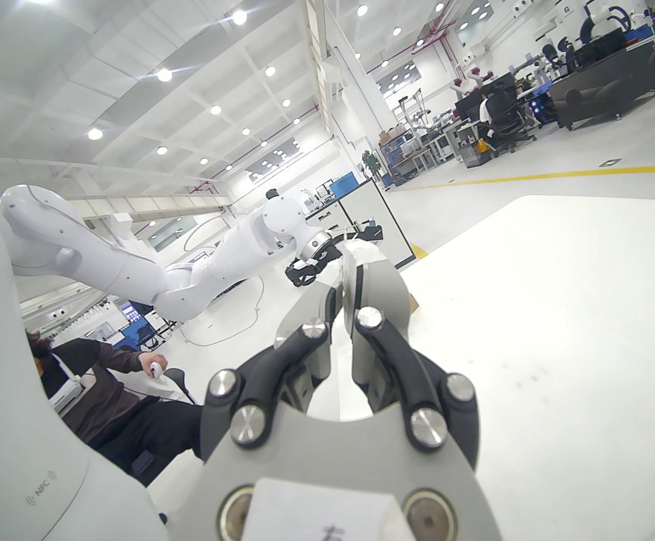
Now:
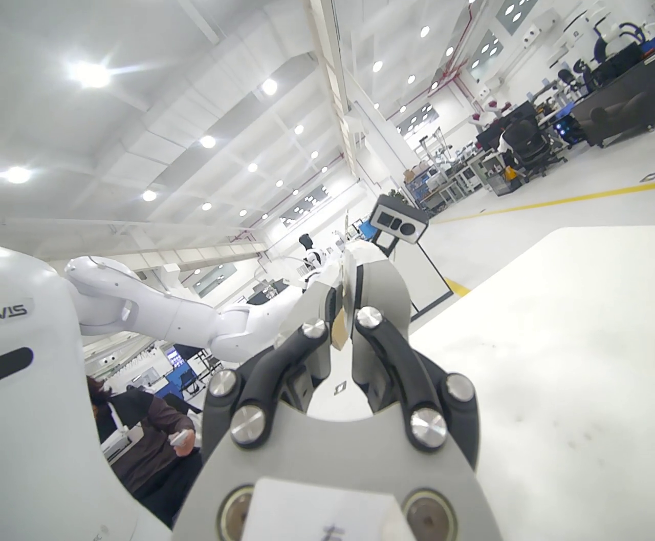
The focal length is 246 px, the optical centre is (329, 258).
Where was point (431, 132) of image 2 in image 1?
[411, 94]
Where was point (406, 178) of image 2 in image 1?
[381, 139]
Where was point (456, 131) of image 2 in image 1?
[437, 95]
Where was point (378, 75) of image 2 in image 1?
[362, 20]
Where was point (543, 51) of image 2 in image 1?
[531, 23]
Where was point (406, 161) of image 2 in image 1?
[382, 121]
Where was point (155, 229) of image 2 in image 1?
[103, 174]
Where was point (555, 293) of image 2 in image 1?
[515, 256]
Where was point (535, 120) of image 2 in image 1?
[514, 93]
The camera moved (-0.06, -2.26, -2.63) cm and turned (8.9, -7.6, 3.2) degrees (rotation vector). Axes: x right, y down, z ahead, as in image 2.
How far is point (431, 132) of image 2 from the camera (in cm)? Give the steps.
Same point in image 1: (411, 94)
Lens distortion: small
With the camera's turn undone = (411, 94) rotated by (-8.9, 7.6, -3.2) degrees = (432, 133)
Parallax in x = 432 - 431 = 1 px, too small to triangulate
Depth ~ 601.0 cm
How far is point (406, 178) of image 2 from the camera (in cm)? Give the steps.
Same point in image 1: (381, 139)
Lens distortion: small
With the camera's turn undone = (381, 139) rotated by (-8.9, 7.6, -3.2) degrees = (406, 177)
Parallax in y = 177 - 178 = -1 px, too small to triangulate
Depth ~ 494.4 cm
